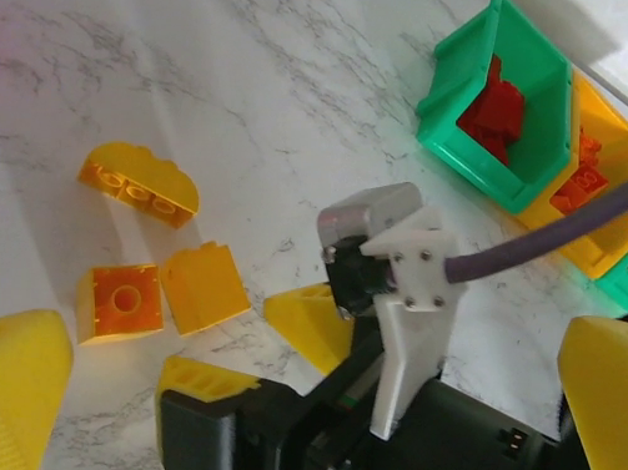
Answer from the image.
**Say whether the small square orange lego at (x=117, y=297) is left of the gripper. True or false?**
true

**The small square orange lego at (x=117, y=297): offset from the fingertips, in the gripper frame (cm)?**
left: 9.1 centimeters, down: 8.3 centimeters and forward: 10.0 centimeters

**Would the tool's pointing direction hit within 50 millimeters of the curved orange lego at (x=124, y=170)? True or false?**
false

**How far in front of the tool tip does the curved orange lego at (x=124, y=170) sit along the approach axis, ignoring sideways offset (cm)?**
15.6 centimeters

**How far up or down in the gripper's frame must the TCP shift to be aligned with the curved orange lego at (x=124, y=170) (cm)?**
down: 4.6 centimeters

